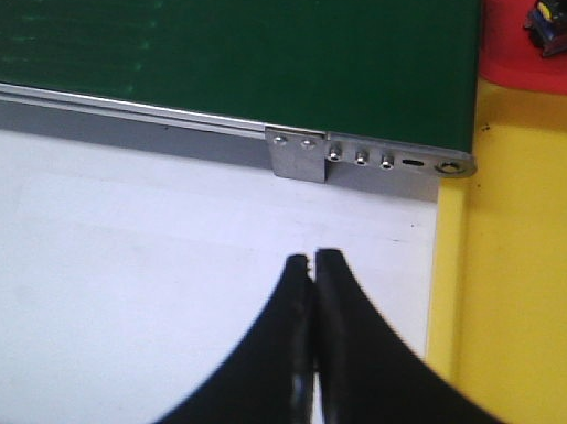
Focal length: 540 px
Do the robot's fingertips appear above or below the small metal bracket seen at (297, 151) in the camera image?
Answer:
below
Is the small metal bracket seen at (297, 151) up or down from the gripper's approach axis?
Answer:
down
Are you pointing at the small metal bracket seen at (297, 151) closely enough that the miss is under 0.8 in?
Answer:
no
